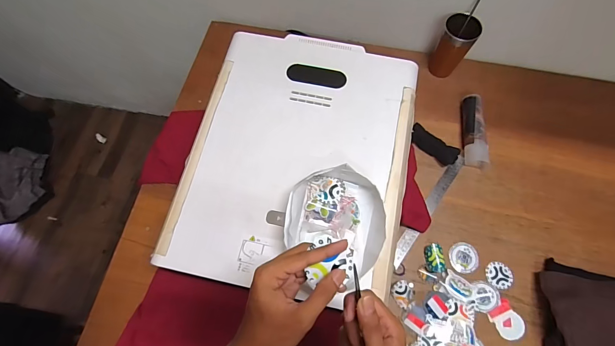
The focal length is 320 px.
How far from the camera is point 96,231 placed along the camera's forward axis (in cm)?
152.6

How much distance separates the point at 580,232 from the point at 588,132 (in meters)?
0.278

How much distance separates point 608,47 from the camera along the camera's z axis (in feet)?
2.886

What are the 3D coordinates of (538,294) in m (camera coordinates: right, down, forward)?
(0.476, 0.249, 0.657)

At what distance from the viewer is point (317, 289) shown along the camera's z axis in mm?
332

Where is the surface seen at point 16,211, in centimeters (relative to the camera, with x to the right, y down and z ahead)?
(-140.9, 18.5, 154.8)

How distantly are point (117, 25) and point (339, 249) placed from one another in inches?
78.98

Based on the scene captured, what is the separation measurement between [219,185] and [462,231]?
0.531 m

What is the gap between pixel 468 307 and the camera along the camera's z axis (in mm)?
653

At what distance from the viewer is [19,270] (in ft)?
4.862

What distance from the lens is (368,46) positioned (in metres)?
0.936

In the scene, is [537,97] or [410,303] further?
[537,97]

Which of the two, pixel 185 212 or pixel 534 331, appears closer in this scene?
pixel 185 212

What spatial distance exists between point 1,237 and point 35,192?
23.3cm

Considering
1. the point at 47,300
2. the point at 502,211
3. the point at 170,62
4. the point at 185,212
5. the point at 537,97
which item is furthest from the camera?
the point at 170,62

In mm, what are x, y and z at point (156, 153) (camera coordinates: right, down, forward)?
(-366, -47, 777)

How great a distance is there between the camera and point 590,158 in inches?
30.26

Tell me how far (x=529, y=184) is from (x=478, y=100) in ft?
0.753

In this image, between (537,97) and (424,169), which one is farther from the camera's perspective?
(537,97)

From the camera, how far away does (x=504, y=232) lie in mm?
706

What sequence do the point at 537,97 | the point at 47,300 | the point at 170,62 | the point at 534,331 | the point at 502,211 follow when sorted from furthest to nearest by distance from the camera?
the point at 170,62 → the point at 47,300 → the point at 537,97 → the point at 502,211 → the point at 534,331

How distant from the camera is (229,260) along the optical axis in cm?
53.3

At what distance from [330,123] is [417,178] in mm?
265
